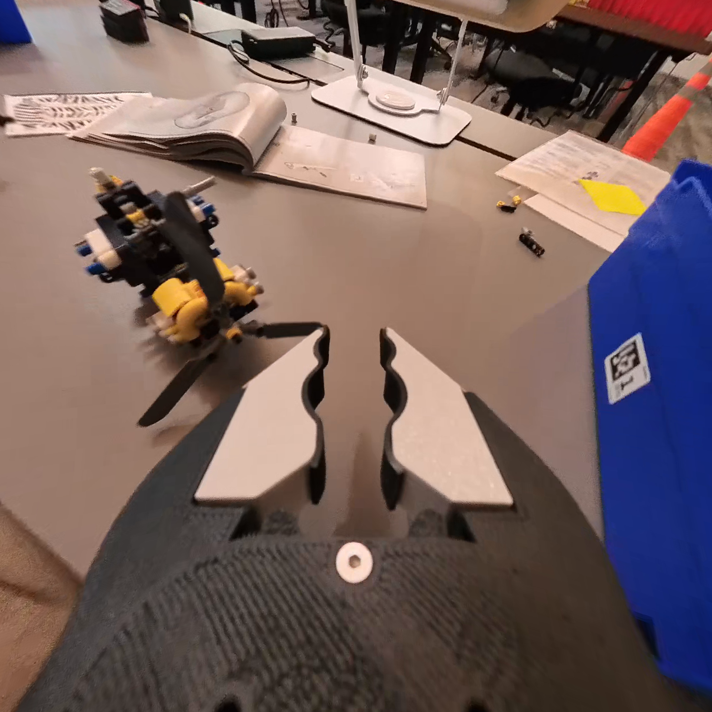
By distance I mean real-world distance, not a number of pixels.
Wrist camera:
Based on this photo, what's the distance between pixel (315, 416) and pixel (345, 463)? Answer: about 93 mm
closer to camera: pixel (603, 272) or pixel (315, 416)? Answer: pixel (315, 416)
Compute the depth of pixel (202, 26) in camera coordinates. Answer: about 571 mm
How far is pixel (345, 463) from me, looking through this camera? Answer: about 167 mm
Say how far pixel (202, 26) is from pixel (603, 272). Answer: about 815 mm
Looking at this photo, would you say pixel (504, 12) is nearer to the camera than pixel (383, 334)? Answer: no
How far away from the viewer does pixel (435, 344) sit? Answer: about 222 mm
